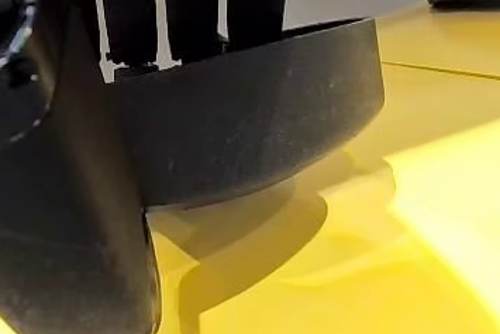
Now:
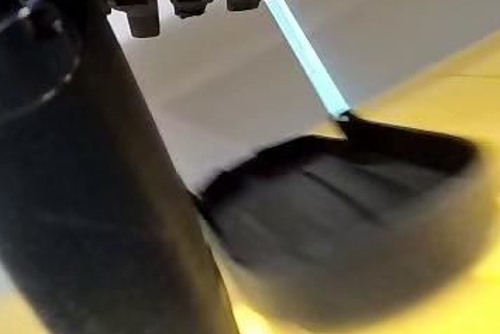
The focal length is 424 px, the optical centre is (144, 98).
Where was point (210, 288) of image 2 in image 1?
on the gripper
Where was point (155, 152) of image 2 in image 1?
on the gripper
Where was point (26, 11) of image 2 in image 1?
moved
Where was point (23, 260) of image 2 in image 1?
on the gripper
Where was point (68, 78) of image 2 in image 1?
on the gripper
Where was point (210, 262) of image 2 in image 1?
on the gripper
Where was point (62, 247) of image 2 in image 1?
on the gripper
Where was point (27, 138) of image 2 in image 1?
on the gripper
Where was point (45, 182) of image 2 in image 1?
on the gripper
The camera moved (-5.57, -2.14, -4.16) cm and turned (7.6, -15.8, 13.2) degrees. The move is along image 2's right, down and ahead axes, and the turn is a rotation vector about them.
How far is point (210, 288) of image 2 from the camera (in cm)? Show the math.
Match in image 1: it moves with the camera, so can't triangulate
Estimated depth: about 9.0 cm
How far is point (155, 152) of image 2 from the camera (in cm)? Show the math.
Match in image 1: it moves with the camera, so can't triangulate
Estimated depth: about 7.7 cm
